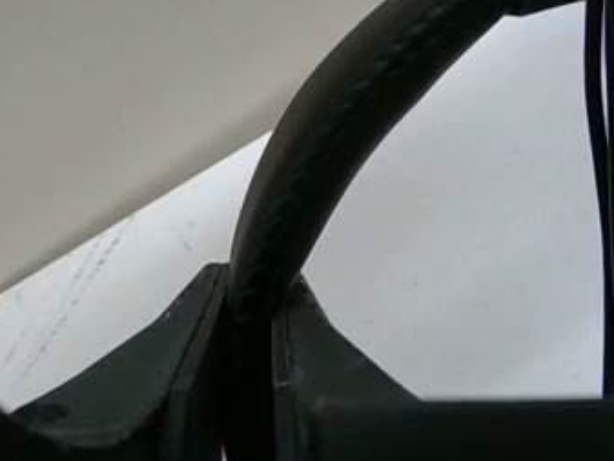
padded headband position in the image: 314,150
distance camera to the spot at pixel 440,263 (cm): 55
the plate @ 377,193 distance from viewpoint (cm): Not in the image
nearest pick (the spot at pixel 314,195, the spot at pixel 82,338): spot at pixel 314,195
